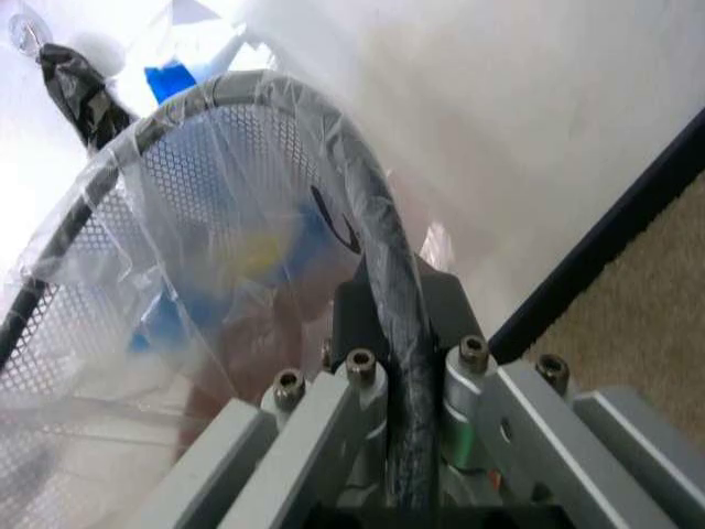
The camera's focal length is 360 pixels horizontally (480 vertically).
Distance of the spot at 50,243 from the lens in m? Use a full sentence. From the lens, the spot at 50,243 is about 0.165 metres away.
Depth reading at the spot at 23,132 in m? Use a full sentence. The spot at 23,132 lies at roughly 0.388 metres from the camera.
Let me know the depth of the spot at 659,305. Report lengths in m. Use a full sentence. The spot at 659,305 sits 0.402 metres from the camera.
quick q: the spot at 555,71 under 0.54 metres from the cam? yes
